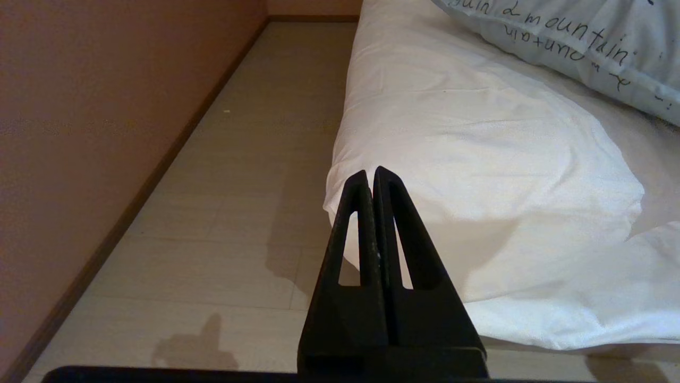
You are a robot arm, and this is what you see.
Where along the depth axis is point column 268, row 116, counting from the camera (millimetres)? 1448 millimetres
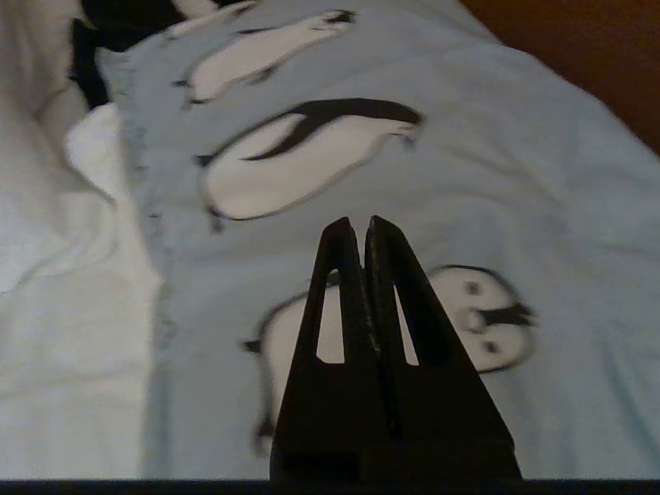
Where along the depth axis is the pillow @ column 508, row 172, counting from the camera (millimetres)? 219 millimetres
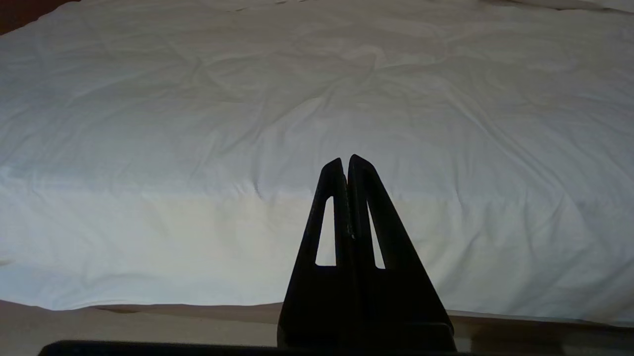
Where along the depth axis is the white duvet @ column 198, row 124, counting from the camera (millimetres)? 429 millimetres
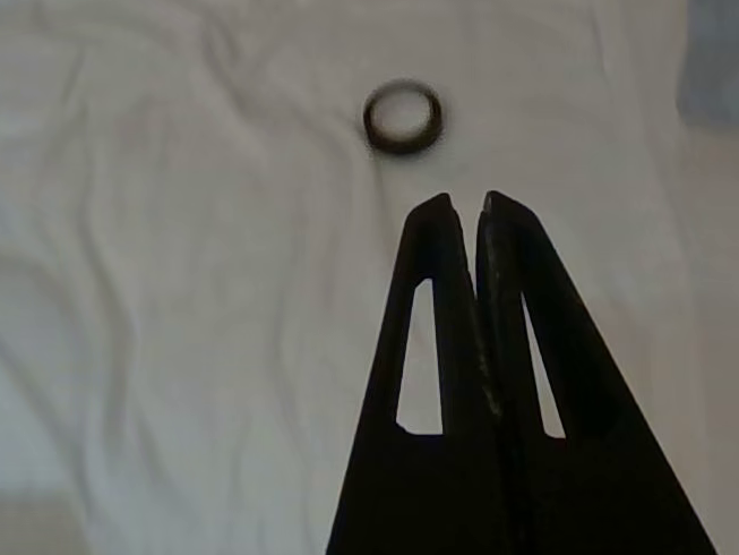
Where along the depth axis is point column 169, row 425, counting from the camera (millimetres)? 417 millimetres
